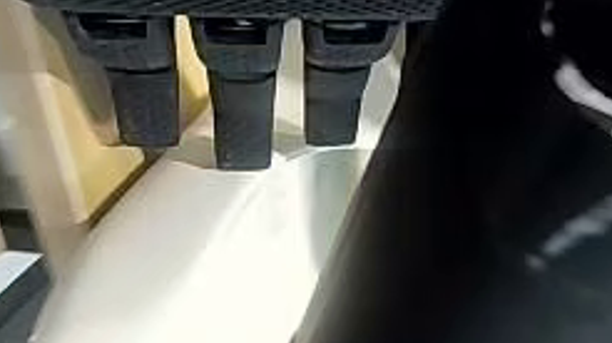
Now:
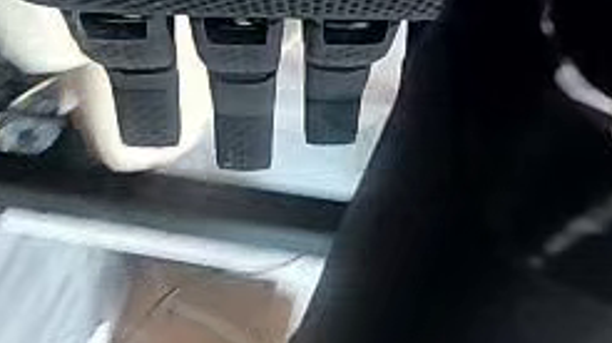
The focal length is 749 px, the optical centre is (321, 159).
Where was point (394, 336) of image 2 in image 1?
on the gripper
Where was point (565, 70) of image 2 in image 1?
on the gripper
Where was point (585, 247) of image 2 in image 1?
on the gripper
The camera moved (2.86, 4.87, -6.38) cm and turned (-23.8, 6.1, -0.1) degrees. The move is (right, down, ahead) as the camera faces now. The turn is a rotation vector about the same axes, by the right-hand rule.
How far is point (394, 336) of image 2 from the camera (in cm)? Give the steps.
Same point in image 1: it moves with the camera, so can't triangulate
Estimated depth ≈ 5.3 cm
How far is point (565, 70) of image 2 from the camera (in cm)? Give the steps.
Same point in image 1: it moves with the camera, so can't triangulate
Estimated depth ≈ 4.5 cm
